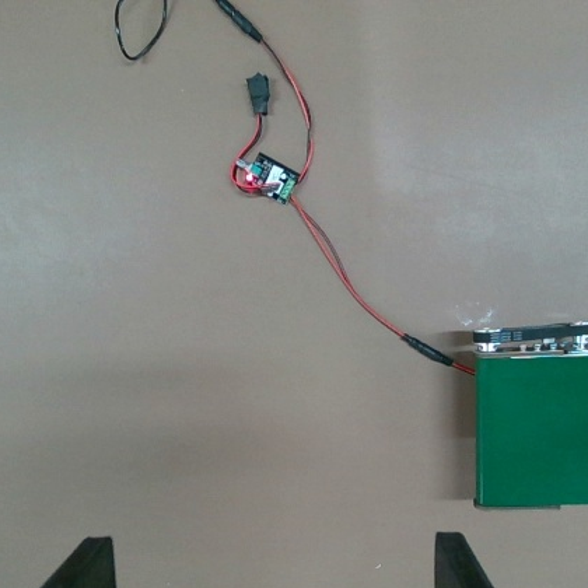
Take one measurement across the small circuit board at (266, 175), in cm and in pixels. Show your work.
Actual size: about 5.0 cm
Edges: (249, 166), (292, 189)
Size in the image = sqrt((292 - 249)^2 + (189 - 166)^2) = 49 px
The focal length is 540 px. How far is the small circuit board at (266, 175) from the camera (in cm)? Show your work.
Depth = focal length * actual size / size in the image = 540 * 5.0 / 49 = 55.1 cm
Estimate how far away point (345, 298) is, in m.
0.584
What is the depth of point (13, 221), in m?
0.591
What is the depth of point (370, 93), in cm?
55.4
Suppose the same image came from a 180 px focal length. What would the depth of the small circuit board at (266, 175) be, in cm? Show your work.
Depth = focal length * actual size / size in the image = 180 * 5.0 / 49 = 18.4 cm
